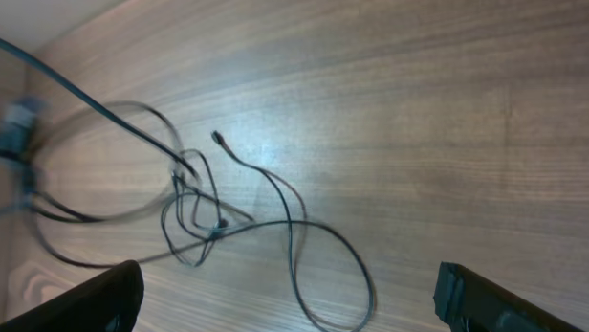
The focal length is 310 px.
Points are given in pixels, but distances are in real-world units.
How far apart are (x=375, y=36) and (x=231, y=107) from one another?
21.4cm

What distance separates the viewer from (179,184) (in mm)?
487

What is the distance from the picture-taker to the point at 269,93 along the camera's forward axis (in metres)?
0.409

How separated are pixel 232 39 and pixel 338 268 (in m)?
0.346

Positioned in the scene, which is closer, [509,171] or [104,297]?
[104,297]

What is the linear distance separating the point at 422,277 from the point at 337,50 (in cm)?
26.2

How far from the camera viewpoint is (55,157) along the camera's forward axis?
0.721m

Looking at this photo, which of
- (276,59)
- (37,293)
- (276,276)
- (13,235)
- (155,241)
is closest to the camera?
(276,276)

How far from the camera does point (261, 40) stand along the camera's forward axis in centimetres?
42.3

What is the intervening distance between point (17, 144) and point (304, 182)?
2.845 feet

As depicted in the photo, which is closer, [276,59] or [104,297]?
[104,297]

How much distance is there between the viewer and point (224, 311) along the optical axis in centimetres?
42.1

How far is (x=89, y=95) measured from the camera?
66.3 centimetres

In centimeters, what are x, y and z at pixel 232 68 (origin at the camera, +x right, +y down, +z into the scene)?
(-8.9, -14.1, 44.7)

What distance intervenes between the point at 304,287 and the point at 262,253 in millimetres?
70

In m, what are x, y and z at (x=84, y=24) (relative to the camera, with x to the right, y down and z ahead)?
(-0.481, -0.324, 0.701)

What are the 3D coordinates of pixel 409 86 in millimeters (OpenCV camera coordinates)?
(118, -81, 316)

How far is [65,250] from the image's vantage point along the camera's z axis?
2.181 ft

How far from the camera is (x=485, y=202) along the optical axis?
0.900 feet

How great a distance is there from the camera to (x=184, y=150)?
488 mm

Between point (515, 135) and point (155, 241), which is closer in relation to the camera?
point (515, 135)

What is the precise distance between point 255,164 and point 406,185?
7.62 inches

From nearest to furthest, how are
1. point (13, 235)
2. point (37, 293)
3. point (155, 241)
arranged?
1. point (155, 241)
2. point (37, 293)
3. point (13, 235)
